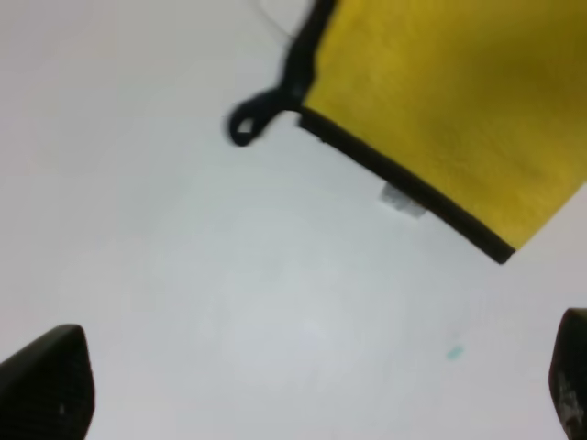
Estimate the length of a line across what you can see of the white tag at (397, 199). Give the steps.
Actual size: about 2.5 cm
Edges: (382, 190), (421, 214)
Size in the image = sqrt((421 - 382)^2 + (214 - 190)^2) = 46 px
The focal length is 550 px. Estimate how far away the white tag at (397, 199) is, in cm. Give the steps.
Distance from the camera = focal length * actual size / size in the image = 550 * 2.5 / 46 = 29.9 cm
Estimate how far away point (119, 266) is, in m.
0.367
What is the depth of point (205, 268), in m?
0.348
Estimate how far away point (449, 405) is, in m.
0.306
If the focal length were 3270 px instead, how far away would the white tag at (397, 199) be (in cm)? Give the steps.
Distance from the camera = focal length * actual size / size in the image = 3270 * 2.5 / 46 = 177.7 cm
